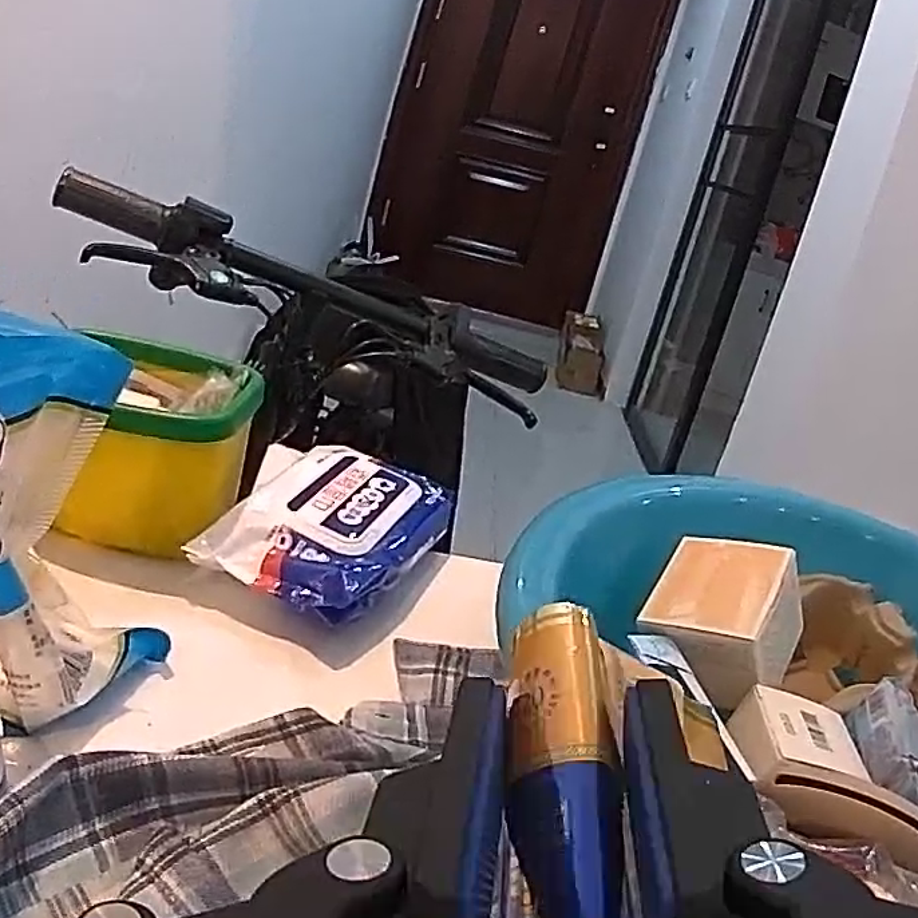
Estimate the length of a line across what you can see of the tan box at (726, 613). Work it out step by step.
True span: about 7.3 cm
Endpoints: (661, 577), (794, 651)
Span in pixels = sqrt((794 - 661)^2 + (651 - 577)^2) = 152 px
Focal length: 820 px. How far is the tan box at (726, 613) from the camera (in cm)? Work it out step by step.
Depth = focal length * true span / span in pixels = 820 * 7.3 / 152 = 39.4 cm
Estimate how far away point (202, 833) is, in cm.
24.7
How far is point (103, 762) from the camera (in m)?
0.246
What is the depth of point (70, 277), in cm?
98.0
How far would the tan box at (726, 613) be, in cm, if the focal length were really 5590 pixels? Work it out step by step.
Depth = focal length * true span / span in pixels = 5590 * 7.3 / 152 = 268.5 cm
